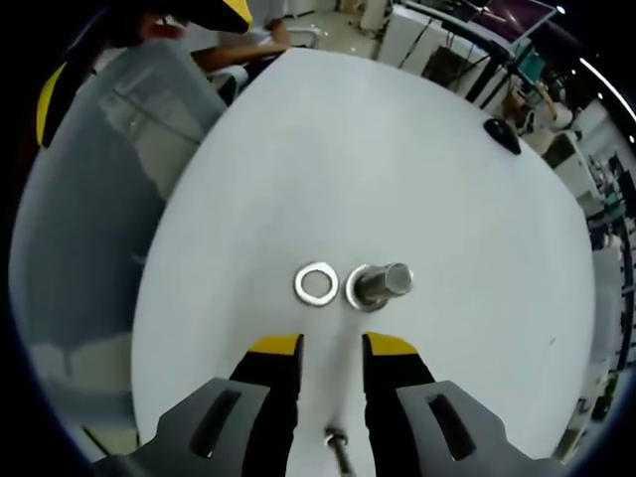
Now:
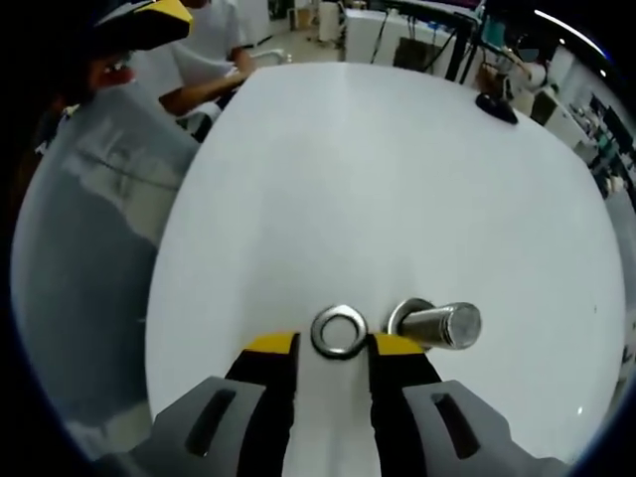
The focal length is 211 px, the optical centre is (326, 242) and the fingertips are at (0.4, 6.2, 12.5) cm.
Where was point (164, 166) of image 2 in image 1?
[188, 117]
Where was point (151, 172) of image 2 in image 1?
[171, 118]
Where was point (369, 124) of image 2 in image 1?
[379, 124]
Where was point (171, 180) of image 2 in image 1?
[192, 132]
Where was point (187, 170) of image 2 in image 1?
[209, 127]
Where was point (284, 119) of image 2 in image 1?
[307, 103]
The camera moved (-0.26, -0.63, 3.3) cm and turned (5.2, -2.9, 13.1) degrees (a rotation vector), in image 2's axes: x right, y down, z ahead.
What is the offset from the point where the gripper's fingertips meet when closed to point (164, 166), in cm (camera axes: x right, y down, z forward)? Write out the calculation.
Same point in image 1: (188, 117)
Lens distortion: too large to triangulate
Estimated depth ≈ 17.5 cm
Right of the camera ≈ -18.4 cm
Down from the camera ≈ -8.6 cm
Offset = (right, down, depth) − fingertips = (-18.4, -8.6, 17.5) − (0.4, 6.2, 12.5) = (-18.8, -14.8, 5.0) cm
Would the fingertips close on that exact spot? no
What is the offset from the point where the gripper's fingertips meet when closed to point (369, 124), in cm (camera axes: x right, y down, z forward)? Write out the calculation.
Same point in image 1: (379, 124)
Lens distortion: too large to triangulate
Estimated depth ≈ 20.2 cm
Right of the camera ≈ 4.6 cm
Down from the camera ≈ -12.9 cm
Offset = (right, down, depth) − fingertips = (4.6, -12.9, 20.2) − (0.4, 6.2, 12.5) = (4.2, -19.1, 7.7) cm
Would the fingertips close on that exact spot? no
